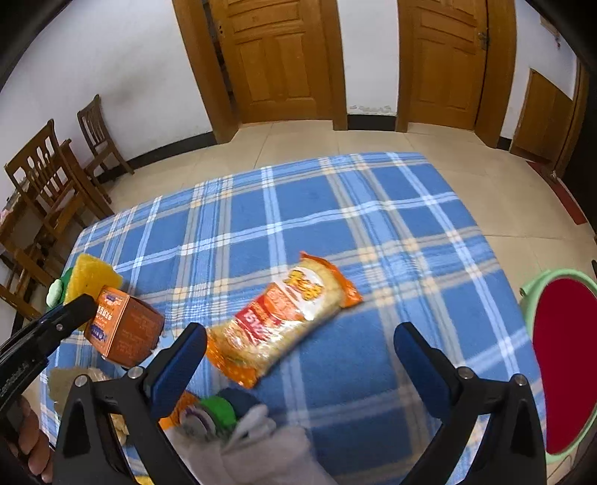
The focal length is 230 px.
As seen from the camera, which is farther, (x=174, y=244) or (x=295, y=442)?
(x=174, y=244)

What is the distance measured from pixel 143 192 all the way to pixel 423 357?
1885 mm

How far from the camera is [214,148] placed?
153.3 cm

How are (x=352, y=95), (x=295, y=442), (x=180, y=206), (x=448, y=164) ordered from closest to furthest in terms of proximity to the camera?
(x=295, y=442) → (x=180, y=206) → (x=448, y=164) → (x=352, y=95)

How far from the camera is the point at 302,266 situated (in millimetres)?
146

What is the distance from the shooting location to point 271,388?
123 millimetres

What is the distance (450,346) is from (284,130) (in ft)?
5.685

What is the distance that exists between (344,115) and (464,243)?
60.27 inches

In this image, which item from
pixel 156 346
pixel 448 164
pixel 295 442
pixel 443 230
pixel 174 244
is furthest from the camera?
pixel 448 164

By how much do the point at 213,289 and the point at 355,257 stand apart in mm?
112

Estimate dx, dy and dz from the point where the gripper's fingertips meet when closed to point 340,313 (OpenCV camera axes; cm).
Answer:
(2.5, -0.1, 1.6)

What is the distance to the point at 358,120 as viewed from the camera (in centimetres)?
133.9

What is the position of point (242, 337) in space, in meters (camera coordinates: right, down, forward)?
(-0.033, 0.045, 0.125)

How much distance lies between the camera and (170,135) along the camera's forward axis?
1.469 m

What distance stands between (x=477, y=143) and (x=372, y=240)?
197.9 centimetres

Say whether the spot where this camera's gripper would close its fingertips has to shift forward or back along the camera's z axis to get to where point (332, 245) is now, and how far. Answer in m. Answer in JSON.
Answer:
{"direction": "forward", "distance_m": 0.047}

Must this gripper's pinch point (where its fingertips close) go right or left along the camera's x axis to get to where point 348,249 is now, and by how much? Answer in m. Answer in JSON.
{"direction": "right", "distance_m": 0.036}

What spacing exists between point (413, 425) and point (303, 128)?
1.762m

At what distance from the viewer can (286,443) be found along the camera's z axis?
0.085 m

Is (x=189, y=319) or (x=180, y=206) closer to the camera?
(x=189, y=319)

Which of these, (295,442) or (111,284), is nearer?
(295,442)

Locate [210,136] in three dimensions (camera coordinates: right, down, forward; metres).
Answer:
(-0.692, -0.957, 1.506)

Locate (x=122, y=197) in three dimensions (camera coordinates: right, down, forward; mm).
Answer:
(-1474, -512, 1432)

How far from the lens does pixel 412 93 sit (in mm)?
1237

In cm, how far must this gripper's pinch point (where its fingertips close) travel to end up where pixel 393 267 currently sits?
8.0

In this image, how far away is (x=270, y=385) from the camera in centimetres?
12.4

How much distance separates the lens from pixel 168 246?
0.205m
